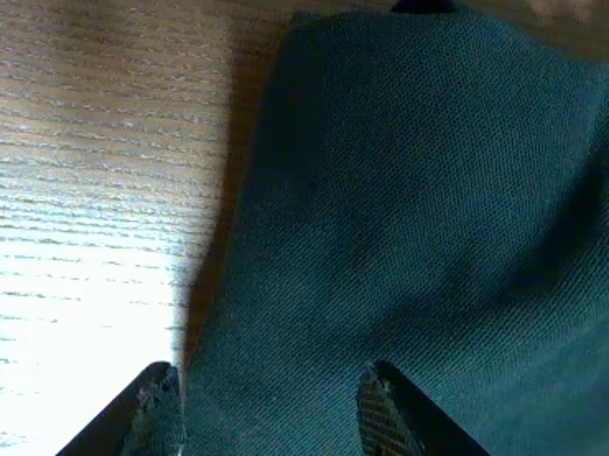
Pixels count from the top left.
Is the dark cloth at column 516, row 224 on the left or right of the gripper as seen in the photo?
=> right
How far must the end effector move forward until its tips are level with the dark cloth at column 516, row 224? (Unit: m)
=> 0.047 metres
